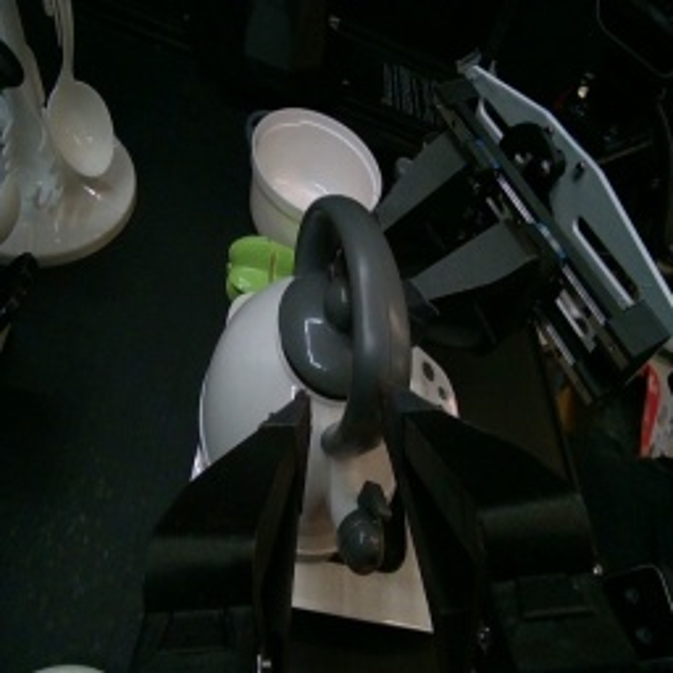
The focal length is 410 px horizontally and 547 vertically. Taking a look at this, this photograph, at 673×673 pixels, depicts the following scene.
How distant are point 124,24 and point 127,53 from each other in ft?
0.14

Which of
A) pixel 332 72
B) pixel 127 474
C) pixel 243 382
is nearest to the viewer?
pixel 243 382

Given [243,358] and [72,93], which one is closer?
[243,358]

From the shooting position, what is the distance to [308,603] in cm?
21.2

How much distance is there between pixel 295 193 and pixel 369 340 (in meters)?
0.27

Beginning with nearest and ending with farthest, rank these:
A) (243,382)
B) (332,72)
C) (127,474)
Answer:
(243,382), (127,474), (332,72)

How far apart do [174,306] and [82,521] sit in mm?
128

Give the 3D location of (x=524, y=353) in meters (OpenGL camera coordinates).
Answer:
(0.183, -0.010, -0.403)

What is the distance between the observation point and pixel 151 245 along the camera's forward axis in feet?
1.09

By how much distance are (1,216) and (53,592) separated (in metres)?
0.15

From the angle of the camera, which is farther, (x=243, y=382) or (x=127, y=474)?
(x=127, y=474)

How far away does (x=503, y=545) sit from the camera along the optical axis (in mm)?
71

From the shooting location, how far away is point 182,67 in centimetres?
45.1

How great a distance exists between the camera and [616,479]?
0.55m

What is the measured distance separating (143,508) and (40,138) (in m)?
0.20

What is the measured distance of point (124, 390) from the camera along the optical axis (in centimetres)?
27.3

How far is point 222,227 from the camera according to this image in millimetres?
363

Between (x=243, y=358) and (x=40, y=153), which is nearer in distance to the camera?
(x=243, y=358)

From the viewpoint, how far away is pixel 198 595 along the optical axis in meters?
0.07

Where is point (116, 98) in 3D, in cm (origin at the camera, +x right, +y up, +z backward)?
(-21.5, 17.7, -39.8)

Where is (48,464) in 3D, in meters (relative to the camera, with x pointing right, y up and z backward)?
(-0.171, -0.055, -0.241)

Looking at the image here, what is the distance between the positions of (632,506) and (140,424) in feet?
1.94

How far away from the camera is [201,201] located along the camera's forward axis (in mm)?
369
